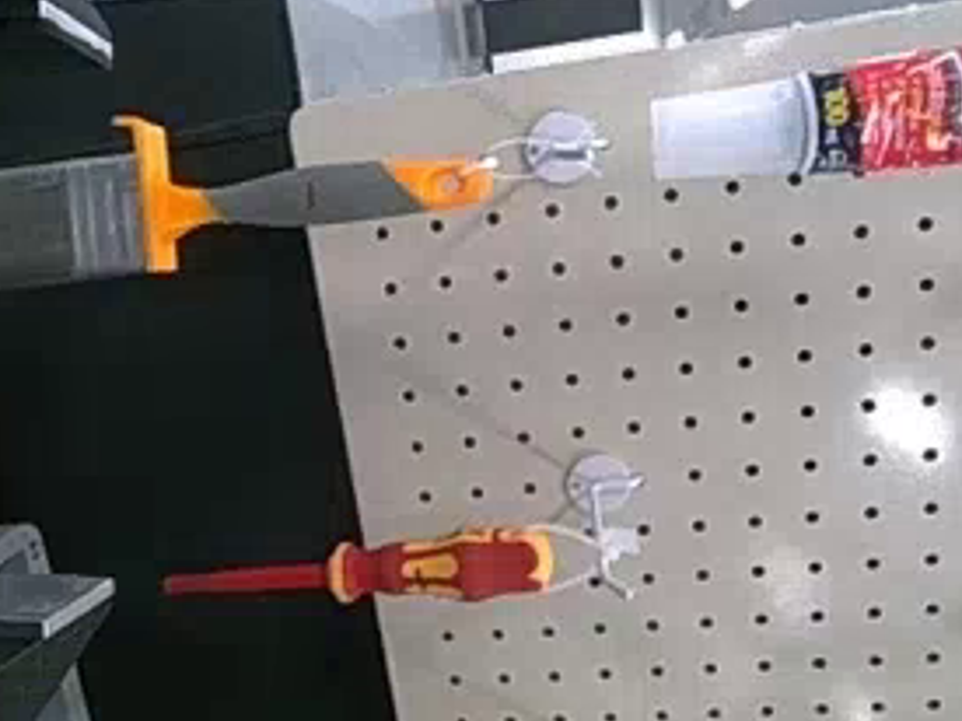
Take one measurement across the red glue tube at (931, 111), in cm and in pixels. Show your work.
True size ~ 3.9 cm
Edges: (927, 50), (936, 165)
Size in the image = sqrt((936 - 927)**2 + (165 - 50)**2) = 115 px
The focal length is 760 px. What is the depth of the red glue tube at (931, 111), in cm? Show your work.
Distance from the camera = focal length * true size / size in the image = 760 * 3.9 / 115 = 25.8 cm
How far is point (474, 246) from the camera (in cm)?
38.5
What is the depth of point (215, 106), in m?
0.459
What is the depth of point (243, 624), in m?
0.469
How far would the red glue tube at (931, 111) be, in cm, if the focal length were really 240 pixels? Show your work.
Distance from the camera = focal length * true size / size in the image = 240 * 3.9 / 115 = 8.1 cm
